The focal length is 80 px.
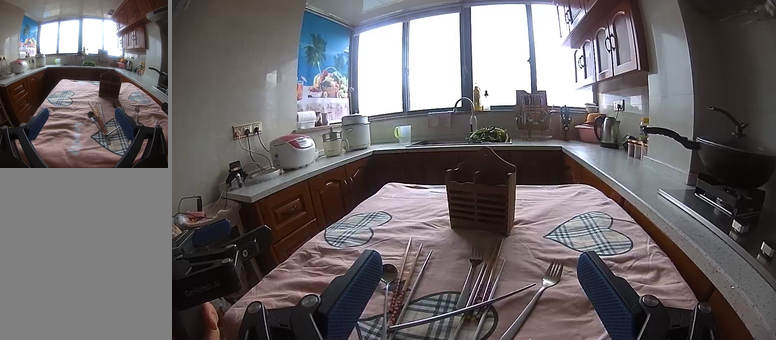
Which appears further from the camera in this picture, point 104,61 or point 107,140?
point 104,61

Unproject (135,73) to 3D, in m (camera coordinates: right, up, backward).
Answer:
(0.932, 0.185, -1.223)

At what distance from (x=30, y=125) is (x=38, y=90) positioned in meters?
1.45

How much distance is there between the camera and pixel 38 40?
195.8 centimetres

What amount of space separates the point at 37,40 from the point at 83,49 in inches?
60.64

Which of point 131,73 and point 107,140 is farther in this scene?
point 131,73

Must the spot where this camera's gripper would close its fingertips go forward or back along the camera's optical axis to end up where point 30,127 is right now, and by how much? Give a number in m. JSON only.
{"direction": "back", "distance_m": 0.074}

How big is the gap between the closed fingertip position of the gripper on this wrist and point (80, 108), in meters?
0.28

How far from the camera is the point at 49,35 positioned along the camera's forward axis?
2.00m

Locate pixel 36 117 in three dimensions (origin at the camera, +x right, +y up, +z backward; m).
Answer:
(-0.054, -0.038, -0.073)

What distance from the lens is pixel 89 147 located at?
19.3 centimetres

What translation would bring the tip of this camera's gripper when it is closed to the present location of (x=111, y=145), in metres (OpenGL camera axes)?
(0.100, -0.170, -0.067)

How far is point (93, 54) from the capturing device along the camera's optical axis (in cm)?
210.8

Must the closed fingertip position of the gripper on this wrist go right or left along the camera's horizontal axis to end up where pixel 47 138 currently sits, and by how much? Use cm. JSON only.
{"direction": "left", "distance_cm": 12.0}

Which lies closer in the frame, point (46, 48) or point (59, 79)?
point (59, 79)

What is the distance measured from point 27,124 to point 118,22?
2.17 metres

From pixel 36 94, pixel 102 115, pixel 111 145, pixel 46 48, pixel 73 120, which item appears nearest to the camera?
pixel 111 145

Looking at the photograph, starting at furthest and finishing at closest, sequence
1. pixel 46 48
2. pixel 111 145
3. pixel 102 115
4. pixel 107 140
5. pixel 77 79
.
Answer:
pixel 46 48
pixel 77 79
pixel 102 115
pixel 107 140
pixel 111 145

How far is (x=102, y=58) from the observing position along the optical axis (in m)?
1.84

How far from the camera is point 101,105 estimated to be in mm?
437

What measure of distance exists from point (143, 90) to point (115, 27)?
71.31 inches

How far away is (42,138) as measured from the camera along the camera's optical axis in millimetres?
203

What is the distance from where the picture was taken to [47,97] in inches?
19.14

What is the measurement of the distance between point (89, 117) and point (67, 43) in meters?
2.28

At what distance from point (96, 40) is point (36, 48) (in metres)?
1.85

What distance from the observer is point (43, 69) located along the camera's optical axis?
4.674 feet

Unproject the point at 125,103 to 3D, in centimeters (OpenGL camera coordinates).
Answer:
(26.5, -12.2, -45.5)
